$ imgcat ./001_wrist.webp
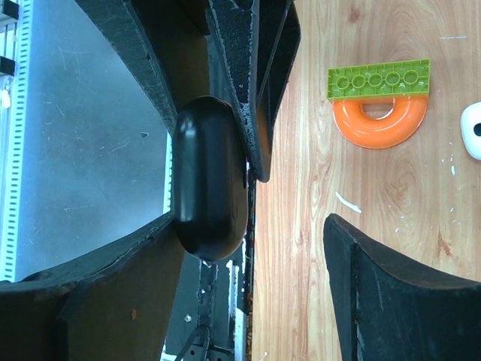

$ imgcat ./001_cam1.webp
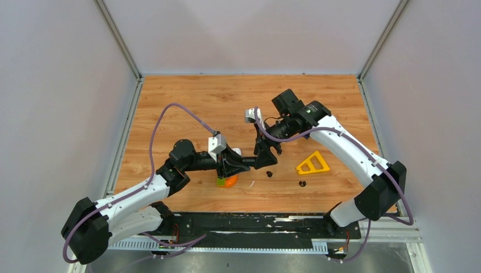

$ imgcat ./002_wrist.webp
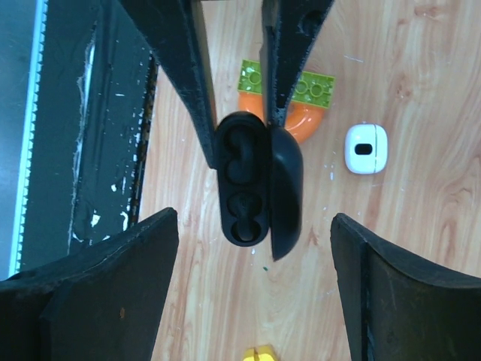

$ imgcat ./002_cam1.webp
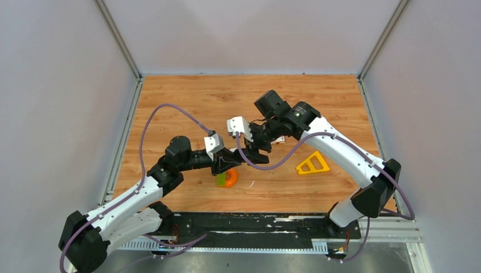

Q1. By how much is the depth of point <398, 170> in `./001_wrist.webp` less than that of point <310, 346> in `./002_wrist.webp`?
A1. 6.5 cm

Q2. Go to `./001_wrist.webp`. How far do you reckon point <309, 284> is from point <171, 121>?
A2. 28.4 cm

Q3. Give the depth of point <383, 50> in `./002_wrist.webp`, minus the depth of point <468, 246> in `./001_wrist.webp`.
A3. 5.7 cm

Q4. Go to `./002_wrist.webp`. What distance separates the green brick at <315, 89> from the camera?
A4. 32.6 cm

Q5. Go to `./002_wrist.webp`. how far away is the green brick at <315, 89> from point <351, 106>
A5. 5.6 cm

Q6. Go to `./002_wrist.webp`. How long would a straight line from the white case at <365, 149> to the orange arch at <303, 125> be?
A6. 7.0 cm

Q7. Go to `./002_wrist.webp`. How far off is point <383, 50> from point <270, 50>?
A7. 29.1 cm

